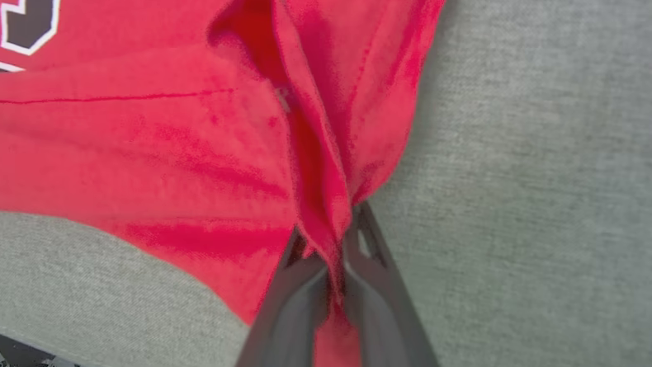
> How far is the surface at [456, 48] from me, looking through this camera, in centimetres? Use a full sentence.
From where the picture was taken, the surface at [456, 48] is about 12.0 cm away.
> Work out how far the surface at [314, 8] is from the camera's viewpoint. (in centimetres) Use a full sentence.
The surface at [314, 8] has a depth from the camera of 12.5 cm.
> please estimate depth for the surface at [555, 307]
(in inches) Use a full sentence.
The distance from the camera to the surface at [555, 307] is 4.7 in.
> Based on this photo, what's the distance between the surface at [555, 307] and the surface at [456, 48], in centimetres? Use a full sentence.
From the surface at [555, 307] to the surface at [456, 48] it is 8.4 cm.
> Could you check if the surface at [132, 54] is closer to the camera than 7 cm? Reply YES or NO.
NO.
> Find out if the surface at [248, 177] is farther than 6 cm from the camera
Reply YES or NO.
YES.
